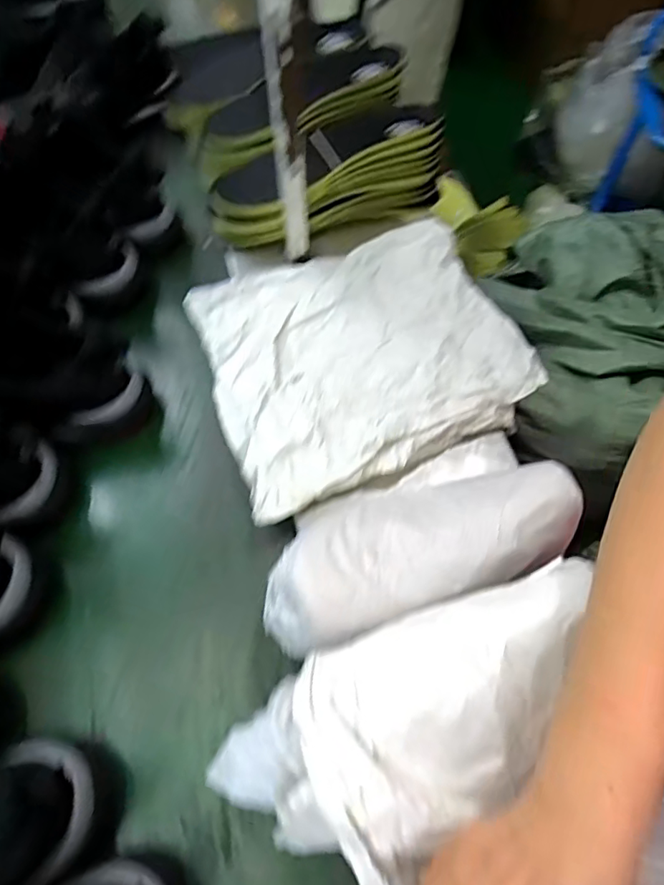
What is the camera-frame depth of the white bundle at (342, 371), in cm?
62.8
